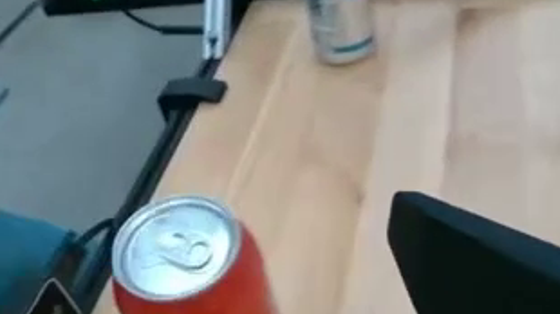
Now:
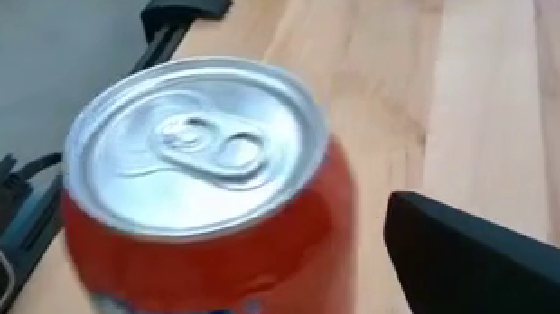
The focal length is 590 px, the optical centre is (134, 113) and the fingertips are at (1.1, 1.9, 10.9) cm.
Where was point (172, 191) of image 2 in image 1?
[166, 275]
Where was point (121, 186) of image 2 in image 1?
[142, 273]
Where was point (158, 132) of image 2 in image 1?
[159, 242]
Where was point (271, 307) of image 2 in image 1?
out of view
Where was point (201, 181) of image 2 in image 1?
[179, 269]
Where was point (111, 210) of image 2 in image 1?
[137, 286]
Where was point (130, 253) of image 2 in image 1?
[148, 308]
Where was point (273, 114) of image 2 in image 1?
[216, 228]
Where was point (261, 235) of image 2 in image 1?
[208, 296]
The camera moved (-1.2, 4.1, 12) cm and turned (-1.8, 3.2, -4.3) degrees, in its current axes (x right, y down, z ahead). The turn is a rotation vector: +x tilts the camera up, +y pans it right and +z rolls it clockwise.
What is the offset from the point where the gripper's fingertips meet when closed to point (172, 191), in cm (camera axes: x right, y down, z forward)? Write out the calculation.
In image 1: (166, 275)
Lens distortion: small
Corrected for the turn = (166, 275) rotated by (1.8, -3.2, 4.3) degrees = (121, 256)
Disparity in y = 256 − 191 = 65 px
Pixels from centre = 256 − 113 = 143 px
Depth = (focal length × move down − pixels from centre × move ahead) / disparity = (590 × 4.1 − 143 × 12) / 65 = (2419 − 1716) / 65 = 703 / 65 = 10.8 cm
Right of the camera = (x − centre x) × depth / focal length = (172 − 134) × 10.8 / 590 = 0.7 cm
Down from the camera = (y − centre y) × depth / focal length = (191 − 113) × 10.8 / 590 = 1.4 cm
Offset = (right, down, depth) − fingertips = (0.7, 1.4, 10.8) − (1.1, 1.9, 10.9) = (-0.4, -0.5, -0.1) cm
Would the fingertips close on that exact spot? yes
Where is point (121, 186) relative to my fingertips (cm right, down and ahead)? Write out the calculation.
In image 1: (142, 273)
Lens distortion: small
Corrected for the turn = (142, 273) rotated by (1.8, -3.2, 4.3) degrees = (98, 252)
Disparity in y = 252 − 186 = 66 px
Pixels from centre = 252 − 113 = 139 px
Depth = (focal length × move down − pixels from centre × move ahead) / disparity = (590 × 4.1 − 139 × 12) / 66 = (2419 − 1668) / 66 = 751 / 66 = 11.4 cm
Right of the camera = (x − centre x) × depth / focal length = (121 − 134) × 11.4 / 590 = -0.3 cm
Down from the camera = (y − centre y) × depth / focal length = (186 − 113) × 11.4 / 590 = 1.4 cm
Offset = (right, down, depth) − fingertips = (-0.3, 1.4, 11.4) − (1.1, 1.9, 10.9) = (-1.4, -0.5, 0.5) cm
Would the fingertips close on that exact spot? maybe
